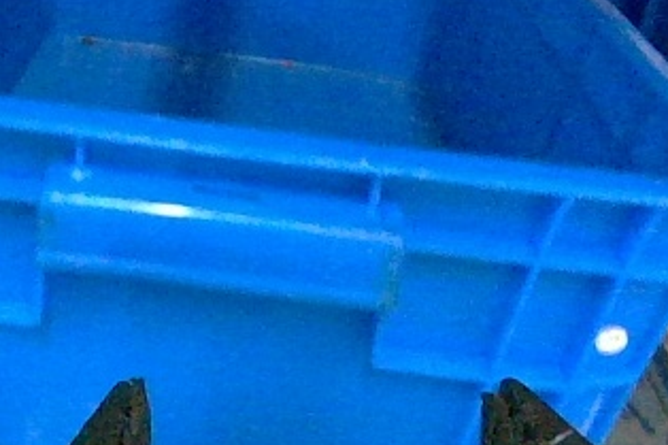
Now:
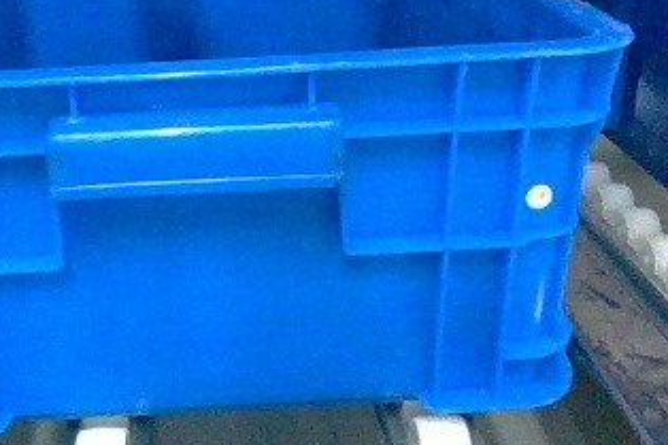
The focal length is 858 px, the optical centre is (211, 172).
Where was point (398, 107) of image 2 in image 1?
[475, 224]
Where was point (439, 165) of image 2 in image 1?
[506, 289]
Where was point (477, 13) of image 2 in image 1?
[566, 59]
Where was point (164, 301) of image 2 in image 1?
[151, 373]
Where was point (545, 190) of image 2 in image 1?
[620, 334]
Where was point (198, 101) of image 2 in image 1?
[235, 178]
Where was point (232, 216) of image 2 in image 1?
[249, 304]
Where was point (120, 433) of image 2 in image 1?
out of view
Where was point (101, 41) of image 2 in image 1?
out of view
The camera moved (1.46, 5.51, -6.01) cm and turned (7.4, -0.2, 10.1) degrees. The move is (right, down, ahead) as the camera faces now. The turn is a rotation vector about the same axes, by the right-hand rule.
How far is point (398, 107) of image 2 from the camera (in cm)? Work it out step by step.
In image 1: (475, 224)
Lens distortion: small
Corrected for the turn = (475, 224) rotated by (-7.4, 0.2, -10.1) degrees = (497, 288)
Shift in y = 288 - 107 = 181 px
Pixels from centre = 288 - 172 = 116 px
Depth = (focal length · move down - pixels from centre · move ahead) / shift = (858 · 5.51 - 116 · (-6.01)) / 181 = (4727.58 - (-697.16)) / 181 = 5424.74 / 181 = 30.0 cm
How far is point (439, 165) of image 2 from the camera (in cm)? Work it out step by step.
In image 1: (506, 289)
Lens distortion: small
Corrected for the turn = (506, 289) rotated by (-7.4, 0.2, -10.1) degrees = (542, 348)
Shift in y = 348 - 165 = 183 px
Pixels from centre = 348 - 172 = 176 px
Depth = (focal length · move down - pixels from centre · move ahead) / shift = (858 · 5.51 - 176 · (-6.01)) / 183 = (4727.58 - (-1057.76)) / 183 = 5785.34 / 183 = 31.6 cm
